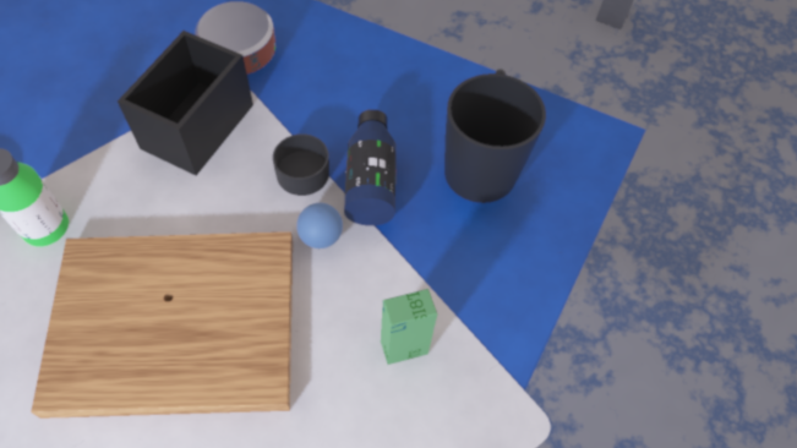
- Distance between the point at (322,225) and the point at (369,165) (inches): 2.9 inches
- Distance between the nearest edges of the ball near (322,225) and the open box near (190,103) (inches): 4.9 inches
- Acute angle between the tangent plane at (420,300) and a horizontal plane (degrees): 0 degrees
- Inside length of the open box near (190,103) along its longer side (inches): 3.8 inches
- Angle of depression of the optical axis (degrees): 58 degrees
